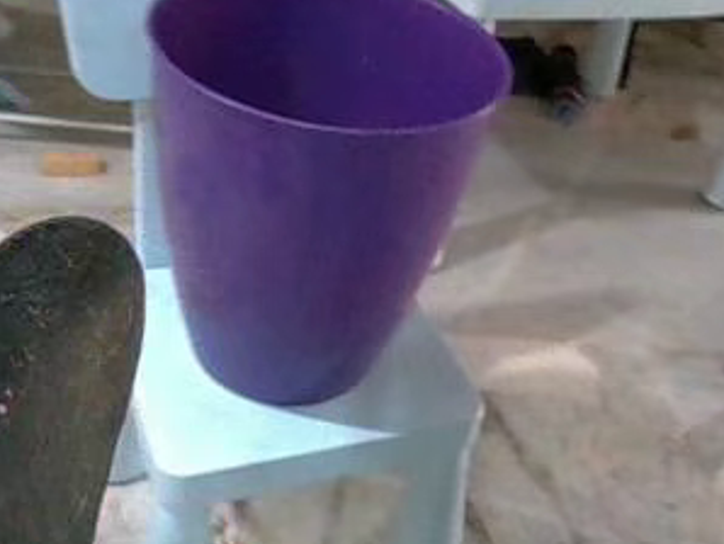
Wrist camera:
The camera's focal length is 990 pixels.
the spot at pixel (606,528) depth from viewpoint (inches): 45
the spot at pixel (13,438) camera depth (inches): 3
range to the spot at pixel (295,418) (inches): 32
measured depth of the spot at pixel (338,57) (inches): 34
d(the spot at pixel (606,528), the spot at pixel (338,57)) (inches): 25
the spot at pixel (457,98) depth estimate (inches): 32
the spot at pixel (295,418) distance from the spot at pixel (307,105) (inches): 11
